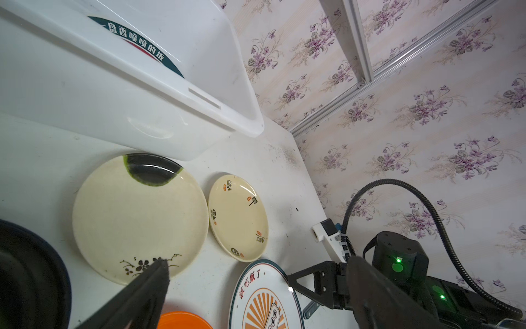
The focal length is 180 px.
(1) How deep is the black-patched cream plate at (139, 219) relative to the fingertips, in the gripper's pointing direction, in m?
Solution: 0.109
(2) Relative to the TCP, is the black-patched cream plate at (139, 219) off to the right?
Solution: no
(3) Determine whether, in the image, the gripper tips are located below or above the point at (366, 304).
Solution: above
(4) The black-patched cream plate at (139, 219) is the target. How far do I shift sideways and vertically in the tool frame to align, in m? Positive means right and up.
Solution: -0.142, -0.069
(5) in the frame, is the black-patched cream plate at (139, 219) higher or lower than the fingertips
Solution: higher
